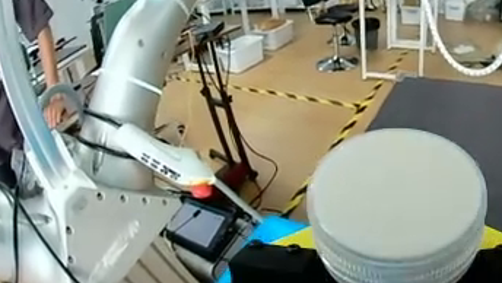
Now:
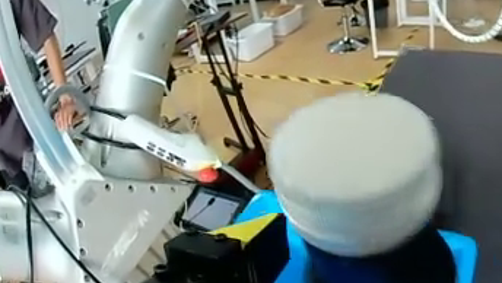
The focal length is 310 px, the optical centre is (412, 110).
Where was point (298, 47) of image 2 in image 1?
[287, 62]
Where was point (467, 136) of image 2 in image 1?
hidden
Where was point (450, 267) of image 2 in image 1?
moved
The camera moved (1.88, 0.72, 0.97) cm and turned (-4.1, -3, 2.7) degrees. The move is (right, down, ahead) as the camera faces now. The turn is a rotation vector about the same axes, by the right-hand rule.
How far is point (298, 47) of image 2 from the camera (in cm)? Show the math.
Same point in image 1: (287, 62)
Lens distortion: too large to triangulate
Depth ~ 257.7 cm
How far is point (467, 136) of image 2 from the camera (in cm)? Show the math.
Same point in image 1: hidden, so can't triangulate
Depth ~ 37.7 cm
